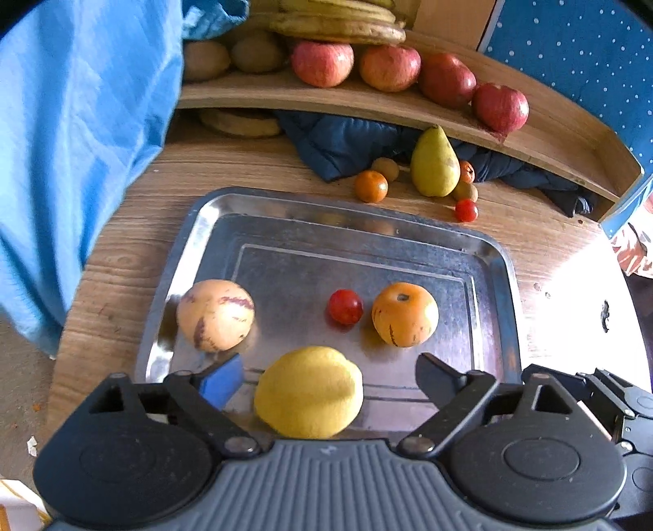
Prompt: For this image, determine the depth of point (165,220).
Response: Maybe 25.3 centimetres.

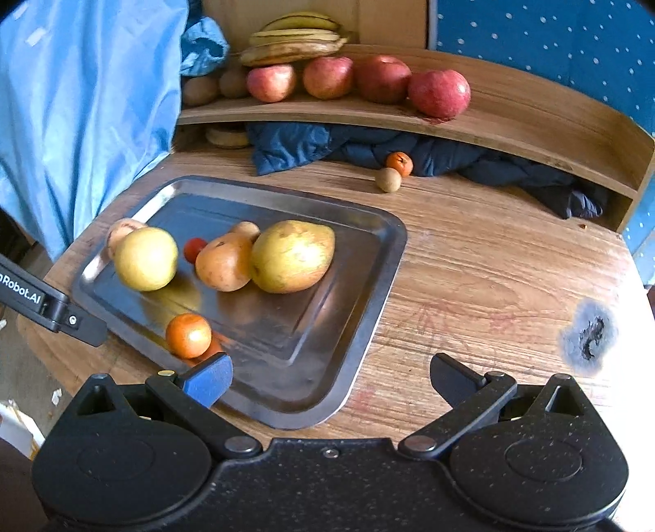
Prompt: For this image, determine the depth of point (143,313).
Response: Maybe 22.7 centimetres.

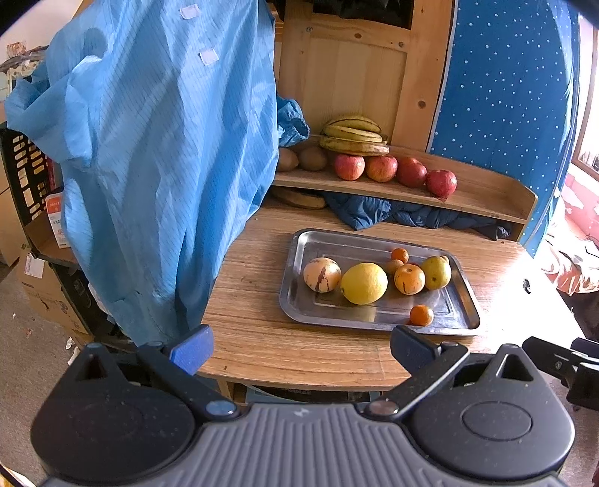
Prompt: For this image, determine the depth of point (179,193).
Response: Maybe 31.3 centimetres.

